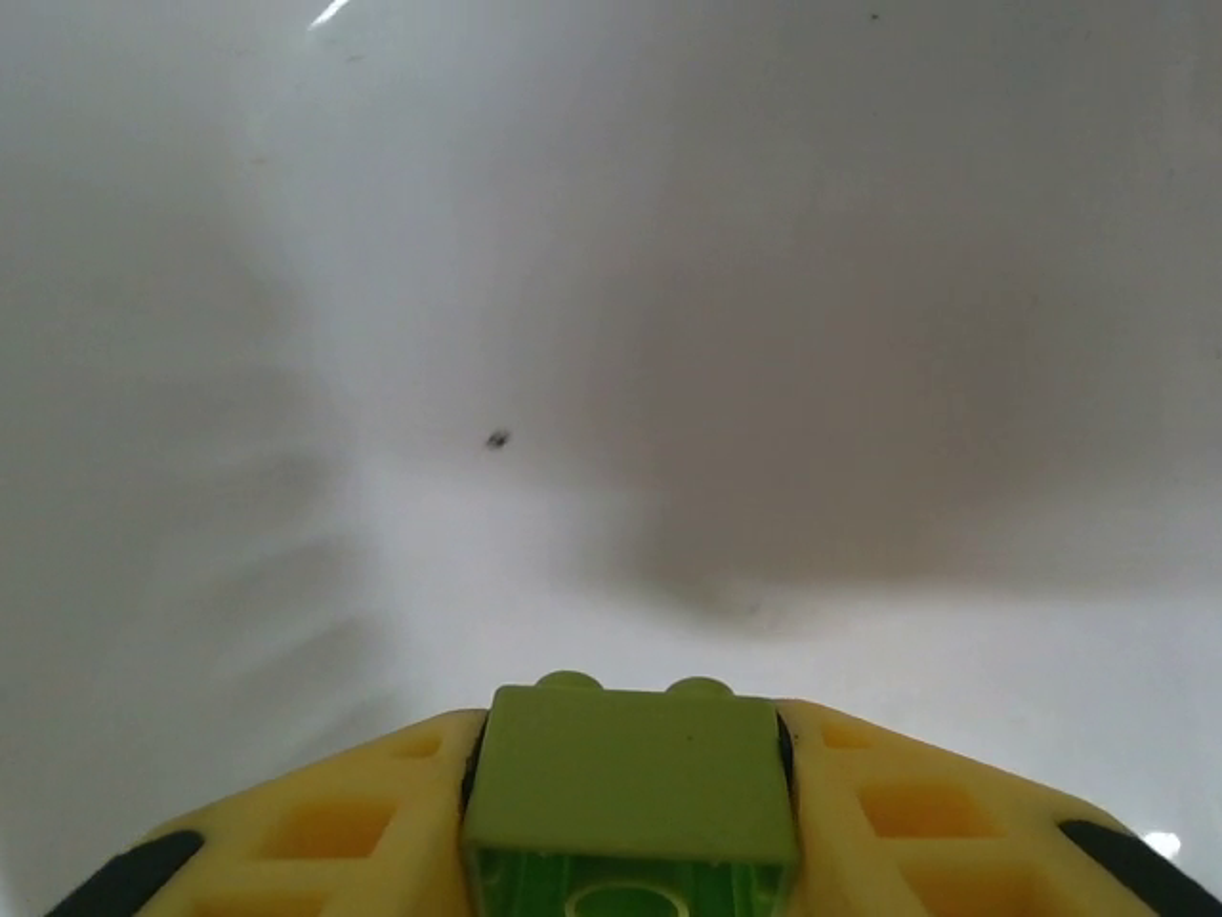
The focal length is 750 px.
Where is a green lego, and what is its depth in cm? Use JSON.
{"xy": [621, 803], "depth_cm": 7.1}
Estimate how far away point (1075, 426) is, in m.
0.096
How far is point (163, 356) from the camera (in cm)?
10.5
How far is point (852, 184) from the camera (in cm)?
9.8
